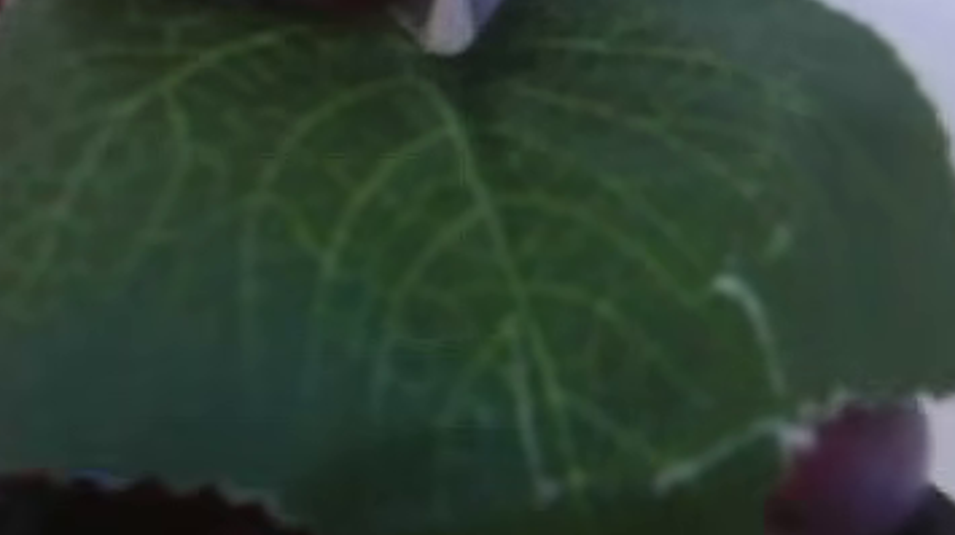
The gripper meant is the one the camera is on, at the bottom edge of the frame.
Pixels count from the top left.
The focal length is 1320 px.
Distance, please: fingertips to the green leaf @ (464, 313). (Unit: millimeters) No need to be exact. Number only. 47
